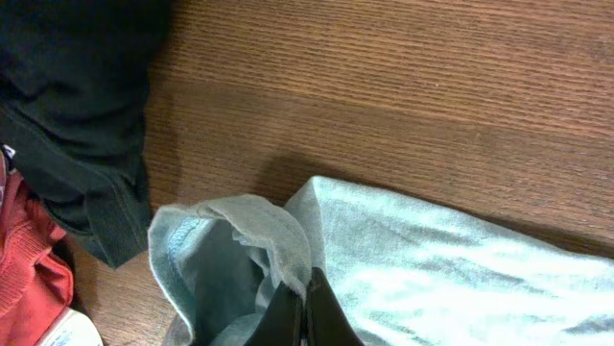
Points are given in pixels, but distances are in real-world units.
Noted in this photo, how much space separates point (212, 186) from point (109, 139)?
5.6 centimetres

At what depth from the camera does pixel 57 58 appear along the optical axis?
0.476 ft

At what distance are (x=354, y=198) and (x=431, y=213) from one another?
0.123 ft

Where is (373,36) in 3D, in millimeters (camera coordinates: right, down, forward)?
(33, -68, 153)

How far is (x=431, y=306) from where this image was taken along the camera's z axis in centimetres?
15.1

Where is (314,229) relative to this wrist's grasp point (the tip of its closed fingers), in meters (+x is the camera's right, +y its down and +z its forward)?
(0.004, -0.006, 0.061)

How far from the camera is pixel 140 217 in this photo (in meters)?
0.166

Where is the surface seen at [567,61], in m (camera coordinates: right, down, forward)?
(0.116, -0.050, 0.138)

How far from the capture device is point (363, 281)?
0.504 feet

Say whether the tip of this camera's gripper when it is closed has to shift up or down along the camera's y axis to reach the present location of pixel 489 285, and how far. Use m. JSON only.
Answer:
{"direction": "down", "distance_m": 0.019}

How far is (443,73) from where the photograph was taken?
0.147 m

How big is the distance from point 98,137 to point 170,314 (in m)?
0.108

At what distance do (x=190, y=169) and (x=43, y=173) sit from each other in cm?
7.4

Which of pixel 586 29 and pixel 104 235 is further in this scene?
pixel 104 235

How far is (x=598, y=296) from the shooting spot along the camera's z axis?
13.7 cm

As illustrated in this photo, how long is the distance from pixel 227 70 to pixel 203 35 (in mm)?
24

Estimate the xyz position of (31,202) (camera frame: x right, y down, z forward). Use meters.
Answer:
(-0.154, 0.016, 0.172)

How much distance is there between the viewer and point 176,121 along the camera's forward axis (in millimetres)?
174

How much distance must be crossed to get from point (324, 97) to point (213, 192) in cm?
8.0

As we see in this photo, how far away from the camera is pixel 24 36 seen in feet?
0.473

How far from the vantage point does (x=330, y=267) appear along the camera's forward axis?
15.5cm

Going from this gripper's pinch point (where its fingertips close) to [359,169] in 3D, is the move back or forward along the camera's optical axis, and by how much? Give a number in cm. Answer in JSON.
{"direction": "forward", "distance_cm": 6.2}

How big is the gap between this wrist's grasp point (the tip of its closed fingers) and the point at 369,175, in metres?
0.077
